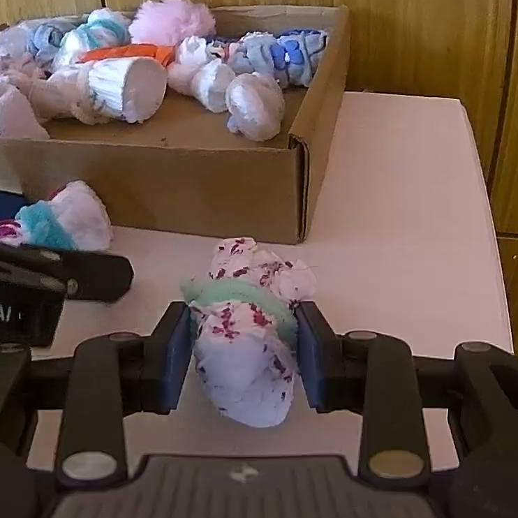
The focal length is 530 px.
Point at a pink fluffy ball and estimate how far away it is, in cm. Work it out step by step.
Position in the image: (166, 22)
Edge pixels: (132, 21), (214, 21)
Size in pixels = 214 - 132 = 82 px
Actual size ~ 5.6 cm
Depth = focal length * actual size / size in pixels = 530 * 5.6 / 82 = 36.2 cm
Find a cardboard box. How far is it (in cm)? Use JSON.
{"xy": [177, 174], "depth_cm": 19.8}
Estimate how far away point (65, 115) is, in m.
0.296
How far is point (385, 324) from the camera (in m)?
0.167
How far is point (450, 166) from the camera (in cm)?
24.5
